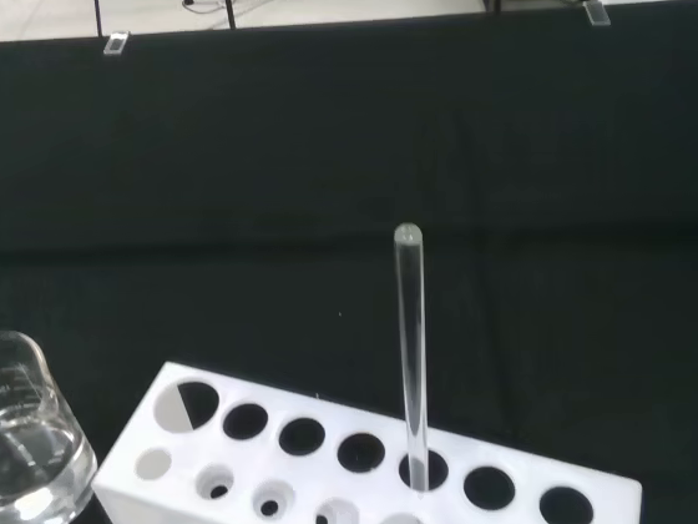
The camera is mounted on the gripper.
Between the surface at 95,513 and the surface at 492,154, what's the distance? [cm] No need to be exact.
40
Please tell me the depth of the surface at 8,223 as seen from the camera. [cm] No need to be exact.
60
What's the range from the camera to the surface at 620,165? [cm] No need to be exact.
61
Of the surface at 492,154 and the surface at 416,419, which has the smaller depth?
surface at 416,419
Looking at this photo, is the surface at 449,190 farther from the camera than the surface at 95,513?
yes
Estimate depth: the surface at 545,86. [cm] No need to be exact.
69
